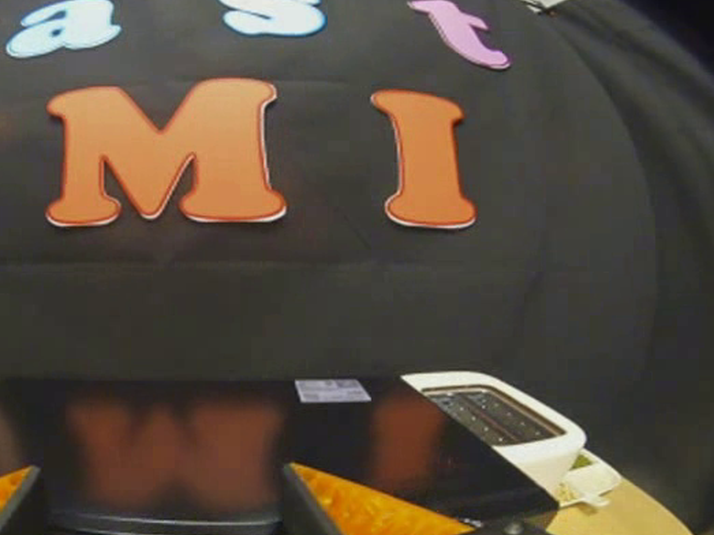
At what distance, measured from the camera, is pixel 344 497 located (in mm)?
126

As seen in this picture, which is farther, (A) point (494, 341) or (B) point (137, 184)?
(A) point (494, 341)

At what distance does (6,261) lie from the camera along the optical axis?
0.541 meters

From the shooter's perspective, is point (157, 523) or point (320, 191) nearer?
point (157, 523)

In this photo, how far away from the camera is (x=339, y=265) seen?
0.678 metres

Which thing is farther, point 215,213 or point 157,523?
point 215,213

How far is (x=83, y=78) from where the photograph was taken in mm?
562

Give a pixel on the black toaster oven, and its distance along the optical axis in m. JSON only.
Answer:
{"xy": [167, 441], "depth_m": 0.208}

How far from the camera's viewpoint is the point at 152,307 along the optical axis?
0.608 m

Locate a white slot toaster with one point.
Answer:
(508,423)

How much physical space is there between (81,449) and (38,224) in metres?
0.541

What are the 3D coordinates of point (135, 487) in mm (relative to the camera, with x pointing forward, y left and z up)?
(157, 90, -113)

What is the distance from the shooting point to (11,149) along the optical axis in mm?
533

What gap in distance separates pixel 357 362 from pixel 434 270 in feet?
0.675

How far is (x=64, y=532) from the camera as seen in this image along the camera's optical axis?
11.4cm

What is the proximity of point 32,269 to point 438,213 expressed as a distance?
0.656 meters

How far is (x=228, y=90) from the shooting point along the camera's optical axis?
0.621 meters

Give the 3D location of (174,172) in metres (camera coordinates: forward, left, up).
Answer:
(0.606, 0.256, 0.166)

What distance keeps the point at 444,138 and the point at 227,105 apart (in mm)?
351
